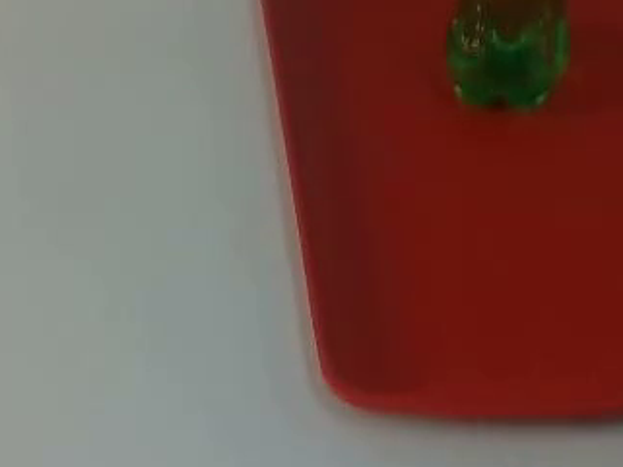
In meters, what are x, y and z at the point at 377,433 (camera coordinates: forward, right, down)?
(0.465, 0.026, 0.079)

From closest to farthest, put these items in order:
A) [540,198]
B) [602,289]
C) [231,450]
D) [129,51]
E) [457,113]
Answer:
[231,450] < [602,289] < [540,198] < [457,113] < [129,51]

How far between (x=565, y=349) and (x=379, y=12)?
0.804 ft

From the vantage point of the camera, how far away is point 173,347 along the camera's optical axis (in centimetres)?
49.9

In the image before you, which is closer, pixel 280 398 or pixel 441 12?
pixel 280 398

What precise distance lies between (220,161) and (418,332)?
0.14m

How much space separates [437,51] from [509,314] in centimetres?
18.1

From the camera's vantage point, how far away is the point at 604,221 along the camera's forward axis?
21.08 inches

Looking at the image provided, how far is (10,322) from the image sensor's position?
0.51 metres

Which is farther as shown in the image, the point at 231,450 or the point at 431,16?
the point at 431,16

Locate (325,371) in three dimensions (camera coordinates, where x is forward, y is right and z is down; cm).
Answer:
(46.9, 0.5, 5.5)

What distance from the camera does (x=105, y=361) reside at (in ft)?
1.62

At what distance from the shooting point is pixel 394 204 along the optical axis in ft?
1.80

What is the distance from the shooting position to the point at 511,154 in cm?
56.9

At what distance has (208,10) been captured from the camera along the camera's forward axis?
0.66m

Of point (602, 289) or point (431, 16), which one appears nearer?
point (602, 289)

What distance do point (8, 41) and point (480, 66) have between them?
25.4cm

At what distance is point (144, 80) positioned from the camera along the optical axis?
0.62 metres

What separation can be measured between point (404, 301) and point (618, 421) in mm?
102

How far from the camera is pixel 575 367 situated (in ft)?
1.58

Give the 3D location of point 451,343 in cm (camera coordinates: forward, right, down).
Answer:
(49.1, 5.8, 4.6)

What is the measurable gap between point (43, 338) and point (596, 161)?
266 mm

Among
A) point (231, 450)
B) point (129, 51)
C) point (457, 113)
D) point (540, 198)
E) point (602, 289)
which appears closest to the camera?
point (231, 450)
